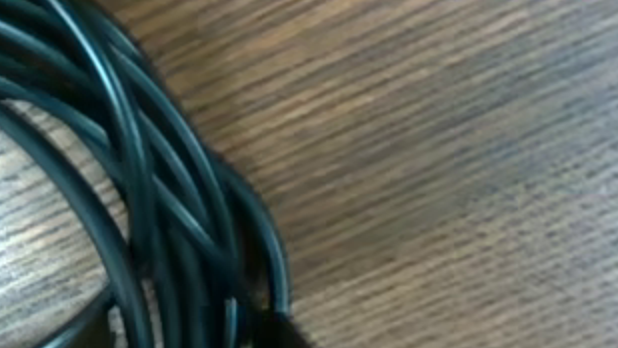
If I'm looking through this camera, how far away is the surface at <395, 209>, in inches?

about 4 inches

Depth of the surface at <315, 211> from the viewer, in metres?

about 0.11 metres

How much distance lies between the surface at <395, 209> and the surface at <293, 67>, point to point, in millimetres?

about 28 millimetres

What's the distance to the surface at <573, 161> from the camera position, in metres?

about 0.11 metres

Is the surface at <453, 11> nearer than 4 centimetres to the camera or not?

nope

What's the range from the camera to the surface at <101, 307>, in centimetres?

about 10 centimetres

